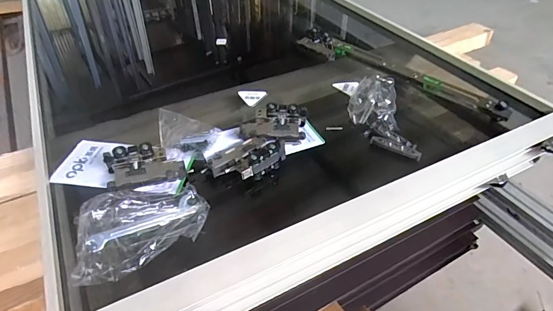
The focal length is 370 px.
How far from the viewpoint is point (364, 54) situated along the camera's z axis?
67.7cm

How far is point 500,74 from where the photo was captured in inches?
39.76

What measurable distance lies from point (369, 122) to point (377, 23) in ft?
1.374

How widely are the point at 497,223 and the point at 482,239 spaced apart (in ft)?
1.299

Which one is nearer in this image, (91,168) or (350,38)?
(91,168)

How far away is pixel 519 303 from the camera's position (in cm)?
93.3

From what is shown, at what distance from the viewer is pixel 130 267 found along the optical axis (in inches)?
13.63

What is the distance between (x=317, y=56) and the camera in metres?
0.690

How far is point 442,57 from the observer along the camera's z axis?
709 millimetres

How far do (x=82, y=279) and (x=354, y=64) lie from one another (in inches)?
21.53

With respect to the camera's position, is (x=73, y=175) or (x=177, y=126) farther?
(x=177, y=126)

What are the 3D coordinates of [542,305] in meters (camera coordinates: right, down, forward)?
(0.661, 0.372, 0.918)

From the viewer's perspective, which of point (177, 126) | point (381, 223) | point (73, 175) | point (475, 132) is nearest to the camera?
point (73, 175)

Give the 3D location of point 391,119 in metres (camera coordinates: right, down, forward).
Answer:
(0.166, -0.052, 0.532)

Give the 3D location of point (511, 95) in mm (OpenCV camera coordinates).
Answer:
(390, -100, 612)

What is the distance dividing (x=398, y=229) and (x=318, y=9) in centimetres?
66.0

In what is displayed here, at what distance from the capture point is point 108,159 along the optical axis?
1.450 feet

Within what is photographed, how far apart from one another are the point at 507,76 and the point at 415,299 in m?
0.649

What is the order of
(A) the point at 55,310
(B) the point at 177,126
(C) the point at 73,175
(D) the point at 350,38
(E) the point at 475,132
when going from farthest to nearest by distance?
(D) the point at 350,38 → (E) the point at 475,132 → (B) the point at 177,126 → (C) the point at 73,175 → (A) the point at 55,310

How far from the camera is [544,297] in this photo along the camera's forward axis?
3.015 feet

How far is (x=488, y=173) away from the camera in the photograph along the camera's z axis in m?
0.549

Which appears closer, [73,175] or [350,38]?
[73,175]

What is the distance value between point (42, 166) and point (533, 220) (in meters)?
0.711
